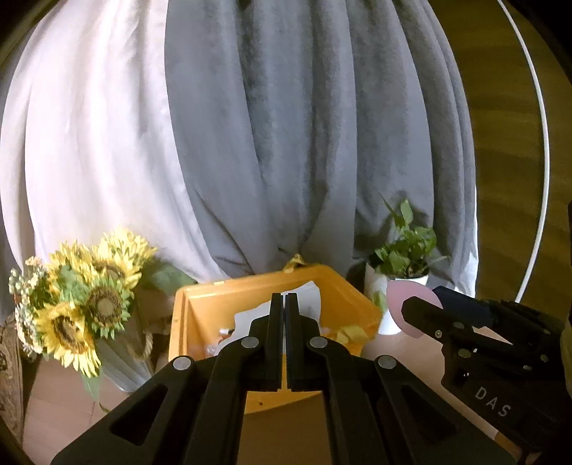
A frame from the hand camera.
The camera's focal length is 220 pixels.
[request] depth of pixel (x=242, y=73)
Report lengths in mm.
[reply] 293
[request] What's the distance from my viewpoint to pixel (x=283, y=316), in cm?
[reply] 10.3
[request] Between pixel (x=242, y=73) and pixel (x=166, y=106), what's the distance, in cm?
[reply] 15.9
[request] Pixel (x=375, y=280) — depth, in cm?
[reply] 38.2
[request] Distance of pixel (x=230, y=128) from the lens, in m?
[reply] 0.303
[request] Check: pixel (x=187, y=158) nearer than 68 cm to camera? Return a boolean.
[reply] true
